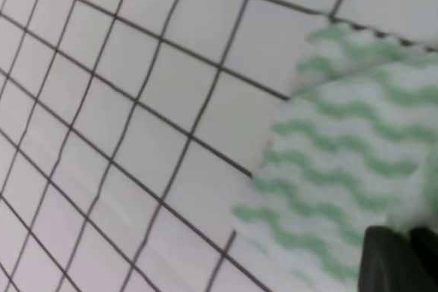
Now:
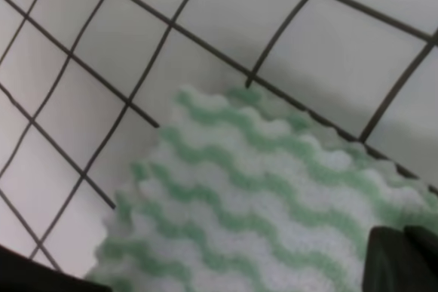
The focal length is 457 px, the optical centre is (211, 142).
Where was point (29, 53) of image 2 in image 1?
[127, 46]
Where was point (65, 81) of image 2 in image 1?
[163, 64]
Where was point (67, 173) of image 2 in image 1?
[178, 141]
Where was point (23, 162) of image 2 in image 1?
[136, 139]
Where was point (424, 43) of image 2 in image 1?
out of view
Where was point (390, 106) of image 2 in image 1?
out of view
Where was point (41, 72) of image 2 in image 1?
[141, 61]
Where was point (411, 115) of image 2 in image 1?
out of view
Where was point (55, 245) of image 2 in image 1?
[176, 203]
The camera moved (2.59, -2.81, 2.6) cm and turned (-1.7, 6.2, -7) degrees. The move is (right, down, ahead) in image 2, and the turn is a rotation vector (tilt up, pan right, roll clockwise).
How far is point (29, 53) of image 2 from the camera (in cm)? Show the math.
Match in image 1: (127, 46)
Lens distortion: small
Without the rotation = (127, 46) rotated by (1.7, -6.2, 7) degrees = (88, 16)
Shift in x = 88 − 29 = 59 px
Pixels from centre = 88 − 211 = -123 px
Depth = (focal length × move right − pixels from centre × move ahead) ÷ shift = (457 × 2.59 − (-123) × 2.6) ÷ 59 = (1183.63 − (-319.8)) ÷ 59 = 1503.43 ÷ 59 = 25.5 cm
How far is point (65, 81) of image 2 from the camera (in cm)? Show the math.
Match in image 1: (163, 64)
Lens distortion: small
Without the rotation = (163, 64) rotated by (1.7, -6.2, 7) degrees = (123, 40)
Shift in x = 123 − 65 = 58 px
Pixels from centre = 123 − 211 = -88 px
Depth = (focal length × move right − pixels from centre × move ahead) ÷ shift = (457 × 2.59 − (-88) × 2.6) ÷ 58 = (1183.63 − (-228.8)) ÷ 58 = 1412.43 ÷ 58 = 24.4 cm
